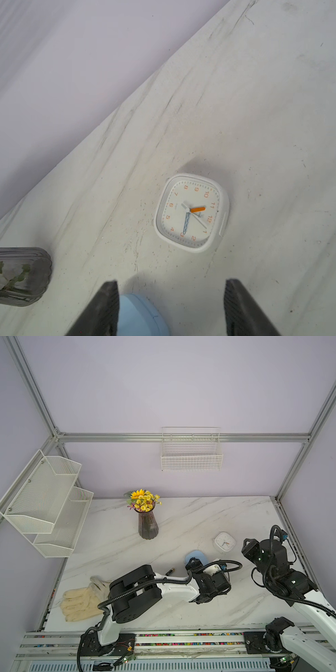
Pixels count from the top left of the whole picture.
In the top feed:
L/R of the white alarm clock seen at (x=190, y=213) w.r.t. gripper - Right
